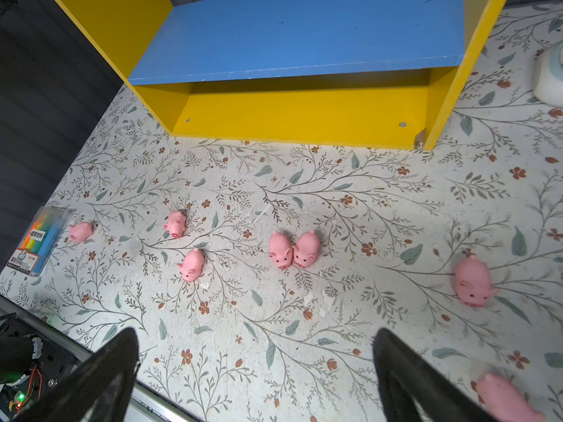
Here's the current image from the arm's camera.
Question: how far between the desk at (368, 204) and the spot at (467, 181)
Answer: Around 0.126 m.

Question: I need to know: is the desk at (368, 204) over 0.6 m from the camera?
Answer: No.

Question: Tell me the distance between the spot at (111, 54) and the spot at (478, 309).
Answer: Around 0.613 m.

